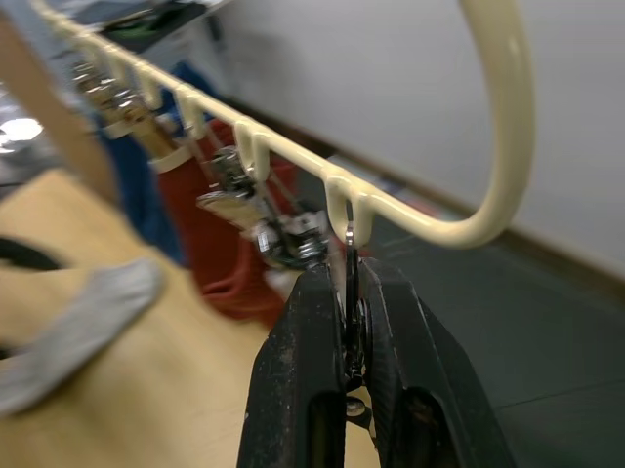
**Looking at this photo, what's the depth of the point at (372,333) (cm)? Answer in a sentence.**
The distance from the camera to the point at (372,333) comes out to 7.4 centimeters.

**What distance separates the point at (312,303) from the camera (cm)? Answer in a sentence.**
From the viewpoint of this photo, the point at (312,303) is 7.3 centimeters away.

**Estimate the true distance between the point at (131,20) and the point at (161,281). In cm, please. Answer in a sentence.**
The Euclidean distance from the point at (131,20) to the point at (161,281) measures 88.7 centimeters.

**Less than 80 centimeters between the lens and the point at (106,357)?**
yes

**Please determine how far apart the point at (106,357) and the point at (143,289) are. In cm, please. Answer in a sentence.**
The distance separating the point at (106,357) and the point at (143,289) is roughly 7.2 centimeters.

